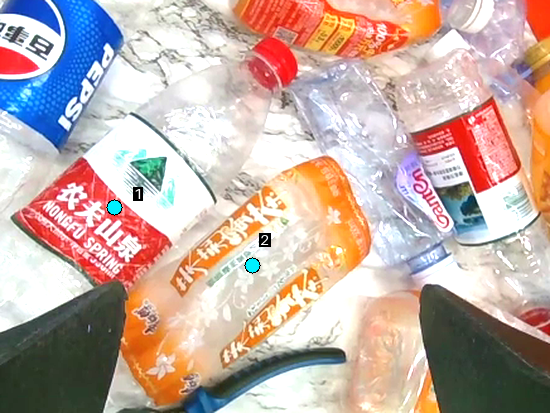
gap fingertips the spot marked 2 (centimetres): 14
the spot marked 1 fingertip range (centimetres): 14
